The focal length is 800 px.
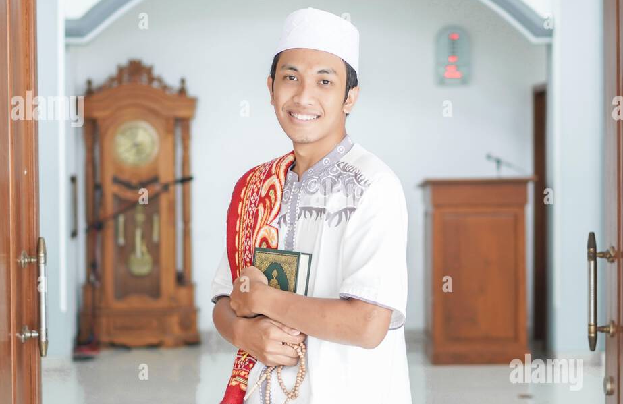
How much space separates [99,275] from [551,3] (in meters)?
3.86

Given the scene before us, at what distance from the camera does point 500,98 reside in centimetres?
656

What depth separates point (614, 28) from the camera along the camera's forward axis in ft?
6.92

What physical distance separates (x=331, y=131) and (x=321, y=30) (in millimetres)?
188

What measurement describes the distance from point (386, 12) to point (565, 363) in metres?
3.14

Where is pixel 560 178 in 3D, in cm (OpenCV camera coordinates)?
(169, -16, 541)

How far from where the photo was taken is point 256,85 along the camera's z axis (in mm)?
6703

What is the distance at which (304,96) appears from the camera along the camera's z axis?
4.90 feet

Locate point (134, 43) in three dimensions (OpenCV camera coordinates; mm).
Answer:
(-1419, -1273, 6580)

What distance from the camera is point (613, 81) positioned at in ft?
6.91

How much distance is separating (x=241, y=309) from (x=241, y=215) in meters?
0.23

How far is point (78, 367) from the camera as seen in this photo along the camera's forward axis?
552cm

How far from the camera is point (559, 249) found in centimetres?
543

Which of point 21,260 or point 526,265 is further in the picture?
point 526,265

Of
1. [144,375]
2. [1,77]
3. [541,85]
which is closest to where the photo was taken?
[1,77]

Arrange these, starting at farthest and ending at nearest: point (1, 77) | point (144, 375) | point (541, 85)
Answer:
1. point (541, 85)
2. point (144, 375)
3. point (1, 77)

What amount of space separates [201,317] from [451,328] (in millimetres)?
2170

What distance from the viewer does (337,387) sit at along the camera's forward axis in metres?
1.42

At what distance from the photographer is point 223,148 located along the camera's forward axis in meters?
6.67

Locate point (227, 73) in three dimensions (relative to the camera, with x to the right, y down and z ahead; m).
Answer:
(-0.68, -1.05, 6.66)

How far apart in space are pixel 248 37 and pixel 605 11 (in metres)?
4.75

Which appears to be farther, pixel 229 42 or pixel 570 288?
pixel 229 42

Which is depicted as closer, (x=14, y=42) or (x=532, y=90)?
(x=14, y=42)
